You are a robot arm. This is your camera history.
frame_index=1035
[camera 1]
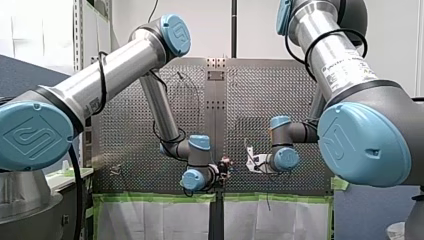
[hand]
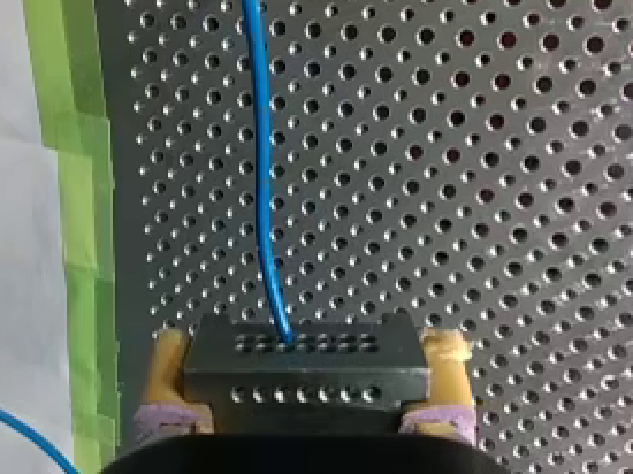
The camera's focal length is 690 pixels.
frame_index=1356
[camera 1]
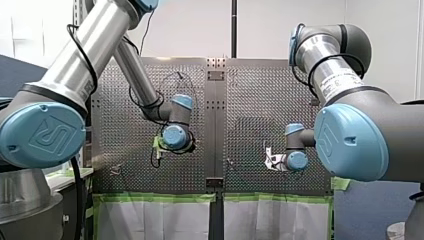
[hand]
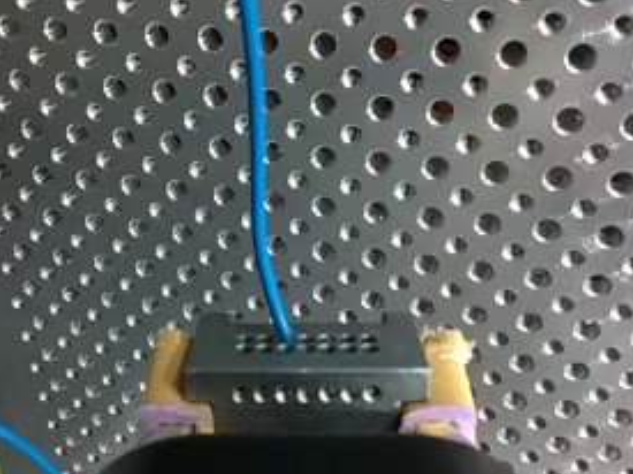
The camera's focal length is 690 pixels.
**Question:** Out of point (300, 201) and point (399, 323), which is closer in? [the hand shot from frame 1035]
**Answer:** Should be point (399, 323).

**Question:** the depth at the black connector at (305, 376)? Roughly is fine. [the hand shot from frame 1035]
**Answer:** Close to 11 centimeters.

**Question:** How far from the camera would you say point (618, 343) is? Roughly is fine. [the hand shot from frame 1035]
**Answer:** The depth is 37 centimeters.

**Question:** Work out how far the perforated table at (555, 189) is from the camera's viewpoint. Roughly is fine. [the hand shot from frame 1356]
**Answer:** Close to 24 centimeters.

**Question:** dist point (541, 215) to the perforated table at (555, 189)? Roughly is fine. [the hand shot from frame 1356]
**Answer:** Looks like 1 centimeter.

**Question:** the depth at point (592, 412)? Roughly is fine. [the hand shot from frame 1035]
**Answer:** It's 39 centimeters away.

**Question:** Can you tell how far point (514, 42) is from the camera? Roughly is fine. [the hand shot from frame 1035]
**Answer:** It's 34 centimeters away.

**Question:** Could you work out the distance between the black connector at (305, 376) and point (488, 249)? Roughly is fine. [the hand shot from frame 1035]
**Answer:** Around 29 centimeters, point to point.

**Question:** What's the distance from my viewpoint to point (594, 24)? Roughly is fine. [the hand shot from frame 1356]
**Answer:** 21 centimeters.

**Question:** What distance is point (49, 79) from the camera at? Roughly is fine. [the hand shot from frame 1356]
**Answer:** About 26 centimeters from the camera.

